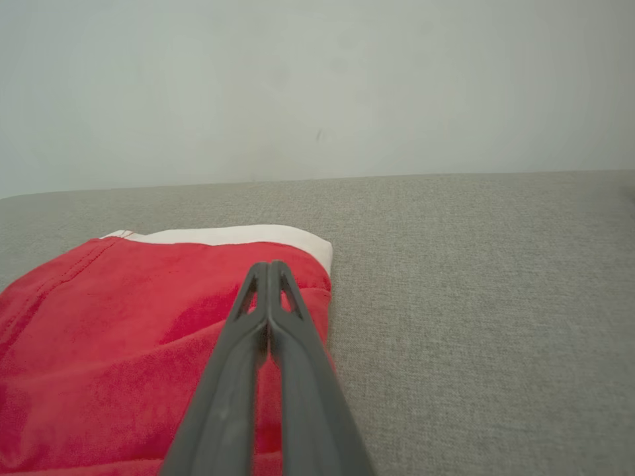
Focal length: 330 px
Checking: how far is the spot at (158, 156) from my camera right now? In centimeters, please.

About 55.6 centimeters from the camera.

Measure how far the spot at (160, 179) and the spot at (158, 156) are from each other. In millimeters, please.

I'd say 43 millimeters.

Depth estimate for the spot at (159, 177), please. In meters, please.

Somewhere near 0.576 meters.

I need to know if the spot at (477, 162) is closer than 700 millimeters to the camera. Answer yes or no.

Yes.

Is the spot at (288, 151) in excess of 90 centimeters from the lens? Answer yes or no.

No.

